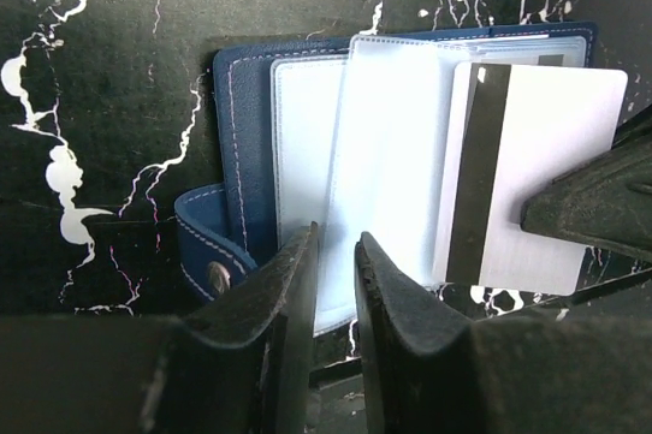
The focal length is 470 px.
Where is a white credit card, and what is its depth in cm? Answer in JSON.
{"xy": [526, 124], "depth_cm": 16.0}
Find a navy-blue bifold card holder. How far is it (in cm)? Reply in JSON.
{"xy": [226, 221], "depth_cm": 14.5}
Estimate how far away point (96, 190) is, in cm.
13.0
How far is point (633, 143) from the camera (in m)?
0.149
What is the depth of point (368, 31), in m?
0.152
